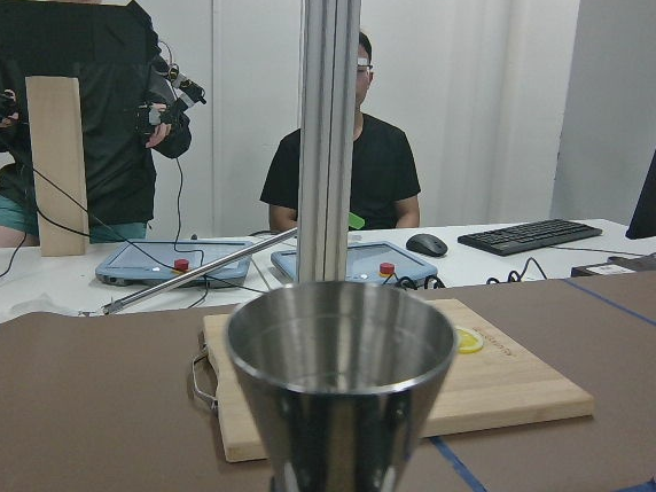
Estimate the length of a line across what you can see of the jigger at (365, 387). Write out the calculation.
Actual size: about 3.8 cm
Endpoints: (241, 387), (439, 387)
Apparent size = 439 - 241 = 198 px
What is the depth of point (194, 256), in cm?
113.1
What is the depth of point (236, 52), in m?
2.488
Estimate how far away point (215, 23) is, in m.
2.426
